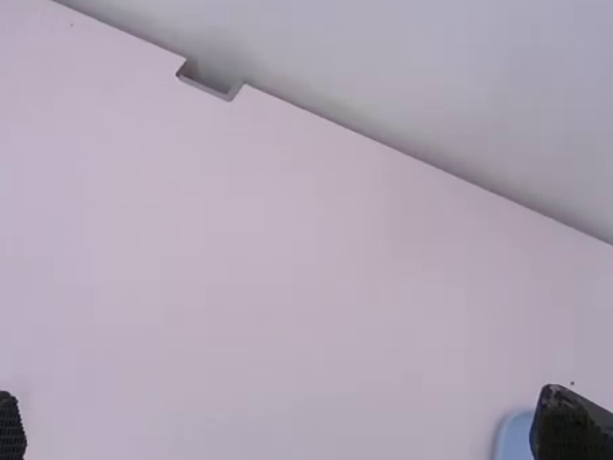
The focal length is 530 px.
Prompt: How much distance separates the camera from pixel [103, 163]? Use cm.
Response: About 45.8 cm from the camera.

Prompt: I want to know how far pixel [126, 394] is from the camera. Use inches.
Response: Roughly 14.5 in from the viewpoint.

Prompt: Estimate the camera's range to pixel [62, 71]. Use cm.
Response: About 49.9 cm.

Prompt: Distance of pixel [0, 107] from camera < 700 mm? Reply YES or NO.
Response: YES

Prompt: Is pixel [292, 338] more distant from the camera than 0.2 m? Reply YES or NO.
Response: YES

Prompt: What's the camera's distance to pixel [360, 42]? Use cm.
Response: Somewhere near 48.4 cm.

